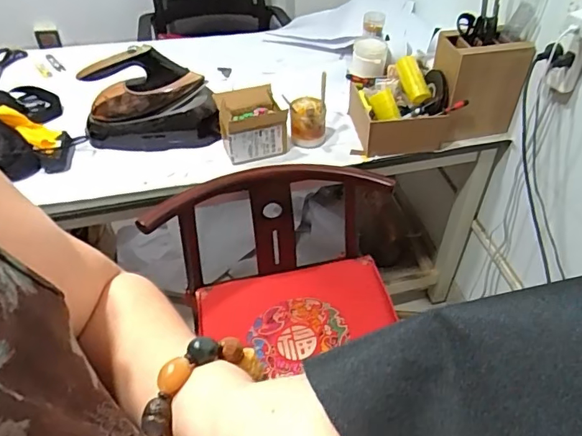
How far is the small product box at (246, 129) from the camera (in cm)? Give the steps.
Edges: (247, 88), (262, 159)
Actual span ≈ 16.6 cm
Span in pixels = √((262 − 247)² + (159 − 88)²) = 73 px
Focal length ≈ 490 px
Depth = focal length × actual span ÷ span in pixels = 490 × 16.6 ÷ 73 = 111.4 cm
